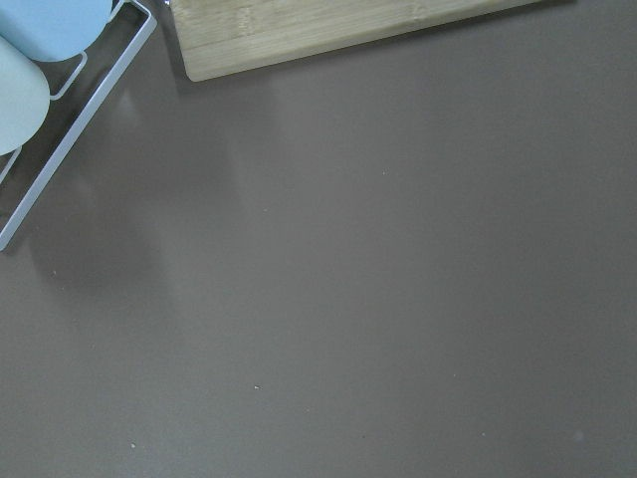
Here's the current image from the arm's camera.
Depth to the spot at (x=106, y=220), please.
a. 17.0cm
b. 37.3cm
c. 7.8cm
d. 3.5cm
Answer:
b
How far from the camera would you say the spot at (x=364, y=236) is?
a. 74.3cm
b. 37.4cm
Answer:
b
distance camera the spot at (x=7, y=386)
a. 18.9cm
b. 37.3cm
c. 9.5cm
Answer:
b
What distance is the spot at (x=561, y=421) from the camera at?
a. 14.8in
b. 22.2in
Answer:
a
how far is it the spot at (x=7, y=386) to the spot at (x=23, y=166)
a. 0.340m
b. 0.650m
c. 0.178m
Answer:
c
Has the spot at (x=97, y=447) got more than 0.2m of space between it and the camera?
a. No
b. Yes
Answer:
b
